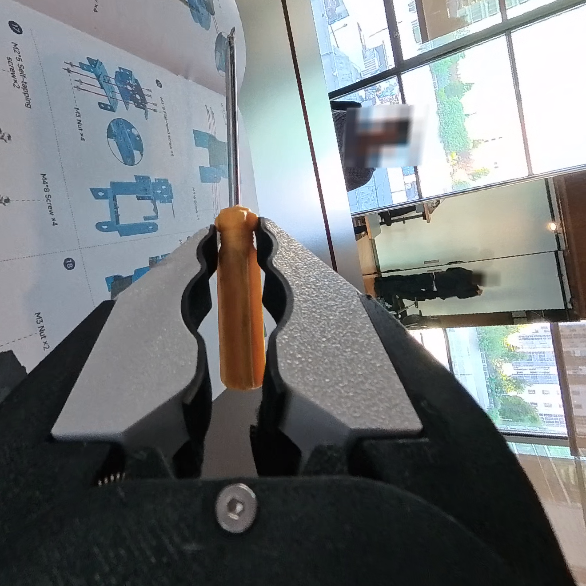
Q1. The orange-handled screwdriver at column 239, row 303 to the large printed instruction sheet at column 0, row 118, how far? Report lengths in cm.
A1. 11.3 cm

Q2. please estimate depth for the spot at column 110, row 419
Report lengths in cm.
A2. 6.4 cm

Q3. I'd like the distance from the camera to the large printed instruction sheet at column 0, row 118. Report lengths in cm.
A3. 11.3 cm

Q4. What is the distance between the camera and the orange-handled screwdriver at column 239, row 303? Report lengths in cm.
A4. 13.0 cm

Q5. If I'm looking through this camera, how far away is the spot at column 294, row 113? Report lengths in cm.
A5. 43.5 cm

Q6. Tell me: the spot at column 151, row 193 or the spot at column 426, row 561, which is nearer the camera?
A6. The spot at column 426, row 561

Q7. If you measured straight from the spot at column 110, row 419 to the spot at column 140, row 253 with a ruler, what would you get? Report lengths in cm.
A7. 12.8 cm

